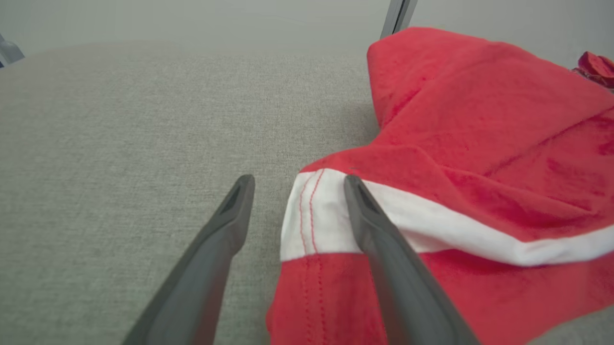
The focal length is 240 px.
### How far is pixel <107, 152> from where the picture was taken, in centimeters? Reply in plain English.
Along the camera's viewing axis, pixel <107, 152> is 15.5 centimeters out.

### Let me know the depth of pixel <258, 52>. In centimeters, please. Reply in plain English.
Measured from the camera, pixel <258, 52> is 28.0 centimeters away.

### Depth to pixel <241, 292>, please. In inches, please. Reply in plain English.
In camera coordinates, pixel <241, 292> has a depth of 4.2 inches.

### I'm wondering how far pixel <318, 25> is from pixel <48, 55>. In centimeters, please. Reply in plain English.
A string stretched from pixel <48, 55> to pixel <318, 25> would measure 50.8 centimeters.

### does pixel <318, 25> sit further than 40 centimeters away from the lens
yes

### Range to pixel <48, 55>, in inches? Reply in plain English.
Relative to the camera, pixel <48, 55> sits at a depth of 10.9 inches.

